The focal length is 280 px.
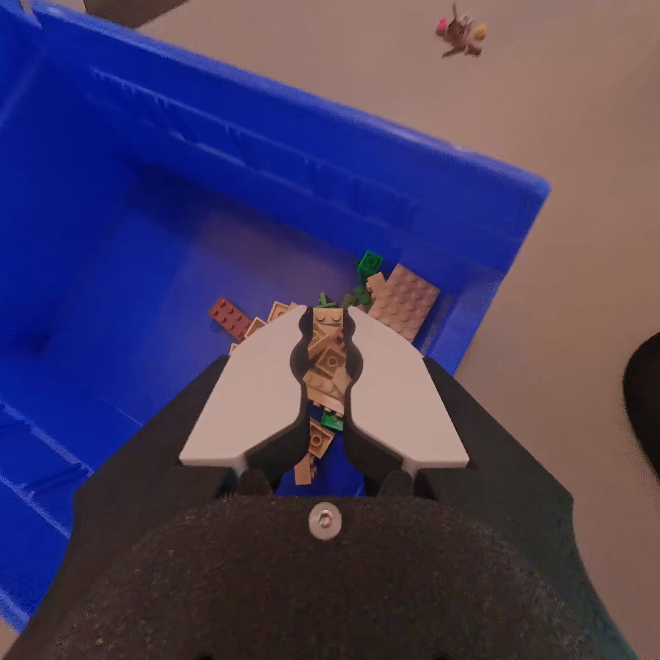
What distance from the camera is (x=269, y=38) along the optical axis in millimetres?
233

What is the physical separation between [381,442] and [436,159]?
0.312 ft

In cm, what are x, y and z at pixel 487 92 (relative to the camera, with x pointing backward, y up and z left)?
(-20.0, 17.2, -11.4)

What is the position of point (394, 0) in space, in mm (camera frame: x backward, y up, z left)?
(-220, 261, -51)

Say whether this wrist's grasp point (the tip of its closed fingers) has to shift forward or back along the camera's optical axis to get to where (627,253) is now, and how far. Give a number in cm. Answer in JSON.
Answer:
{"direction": "forward", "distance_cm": 3.0}

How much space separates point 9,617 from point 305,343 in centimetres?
14.0

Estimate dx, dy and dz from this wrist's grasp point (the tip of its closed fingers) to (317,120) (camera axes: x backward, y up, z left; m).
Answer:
(0.036, 0.072, 0.004)

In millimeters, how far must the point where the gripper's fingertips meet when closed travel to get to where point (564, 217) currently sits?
173

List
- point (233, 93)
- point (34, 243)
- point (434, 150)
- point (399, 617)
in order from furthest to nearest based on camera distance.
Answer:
point (34, 243), point (233, 93), point (434, 150), point (399, 617)

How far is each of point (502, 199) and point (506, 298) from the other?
4.04 inches

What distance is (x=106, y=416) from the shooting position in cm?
19.7

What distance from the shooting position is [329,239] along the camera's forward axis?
19.3 centimetres

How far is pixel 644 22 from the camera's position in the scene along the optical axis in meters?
0.19

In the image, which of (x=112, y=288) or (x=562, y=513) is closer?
(x=562, y=513)

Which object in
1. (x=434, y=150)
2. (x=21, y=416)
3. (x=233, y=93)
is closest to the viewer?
(x=434, y=150)

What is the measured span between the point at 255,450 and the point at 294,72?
28.8 centimetres

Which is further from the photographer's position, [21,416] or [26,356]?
[26,356]

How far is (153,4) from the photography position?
25.6 centimetres

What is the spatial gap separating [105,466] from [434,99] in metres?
0.28

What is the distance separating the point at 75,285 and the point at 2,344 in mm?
63

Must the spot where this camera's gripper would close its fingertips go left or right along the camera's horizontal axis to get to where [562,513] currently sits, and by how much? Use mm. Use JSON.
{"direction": "right", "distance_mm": 47}

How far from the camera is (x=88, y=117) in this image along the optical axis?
188 mm

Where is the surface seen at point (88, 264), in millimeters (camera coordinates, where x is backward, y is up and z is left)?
(-228, 54, 198)

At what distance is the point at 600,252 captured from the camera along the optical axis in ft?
0.58

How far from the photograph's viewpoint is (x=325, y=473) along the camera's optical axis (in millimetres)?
181

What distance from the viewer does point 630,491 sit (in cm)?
15.8
